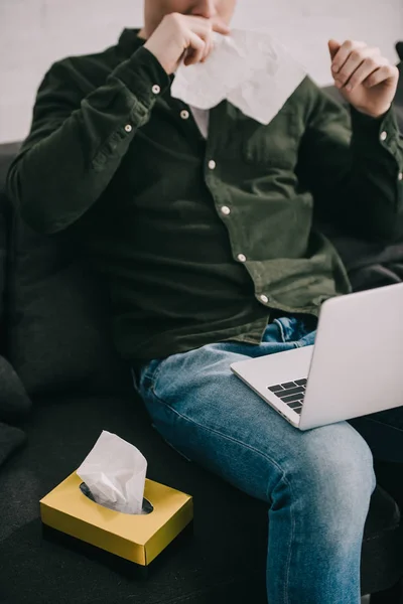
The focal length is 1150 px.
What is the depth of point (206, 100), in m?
1.88
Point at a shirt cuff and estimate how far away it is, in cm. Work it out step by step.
Pixel: (143, 77)
Endpoints: (131, 56), (155, 99)
Apparent size = √((155 - 131)² + (99 - 56)²) = 49 px
Real size ≈ 7.6 cm
Distance = focal length · real size / apparent size = 1150 · 7.6 / 49 = 178.4 cm
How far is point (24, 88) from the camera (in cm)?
228.9
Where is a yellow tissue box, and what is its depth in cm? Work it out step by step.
Pixel: (119, 524)
Endpoints: (40, 510), (183, 526)
Apparent size = √((183 - 40)² + (526 - 510)²) = 144 px
Real size ≈ 20.1 cm
Distance = focal length · real size / apparent size = 1150 · 20.1 / 144 = 160.5 cm
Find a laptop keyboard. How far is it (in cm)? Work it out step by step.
Pixel: (290, 393)
Endpoints: (268, 386), (302, 399)
Apparent size = √((302 - 268)² + (399 - 386)²) = 36 px
Real size ≈ 5.3 cm
Distance = focal length · real size / apparent size = 1150 · 5.3 / 36 = 169.3 cm
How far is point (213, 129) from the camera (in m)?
1.91
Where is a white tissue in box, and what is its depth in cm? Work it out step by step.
Pixel: (115, 473)
Endpoints: (101, 433), (130, 512)
Apparent size = √((130 - 101)² + (512 - 433)²) = 84 px
Real size ≈ 12.1 cm
Distance = focal length · real size / apparent size = 1150 · 12.1 / 84 = 165.7 cm
